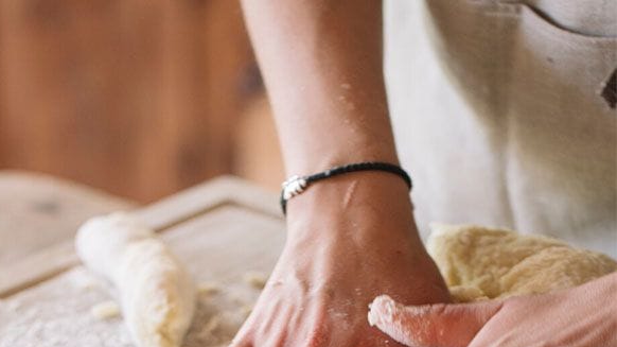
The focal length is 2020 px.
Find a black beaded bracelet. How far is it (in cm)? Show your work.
Pixel: (334, 172)
Edges: (280, 190), (400, 166)
Size in the image = √((400 - 280)² + (190 - 166)²) = 122 px
True size ≈ 6.5 cm
Distance from the camera = focal length · true size / size in the image = 2020 · 6.5 / 122 = 107.6 cm
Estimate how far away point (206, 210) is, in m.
1.300
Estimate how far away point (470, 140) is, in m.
1.187
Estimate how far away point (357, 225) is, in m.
1.042
